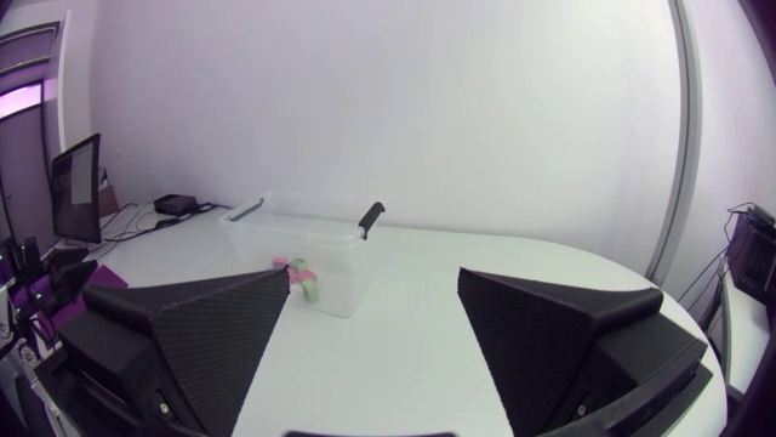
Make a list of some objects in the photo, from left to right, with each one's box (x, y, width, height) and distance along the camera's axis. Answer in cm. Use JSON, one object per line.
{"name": "small black box", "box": [154, 194, 44, 23], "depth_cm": 92.2}
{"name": "clear plastic box", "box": [219, 192, 165, 125], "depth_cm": 60.7}
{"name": "green block", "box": [302, 280, 17, 22], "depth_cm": 46.4}

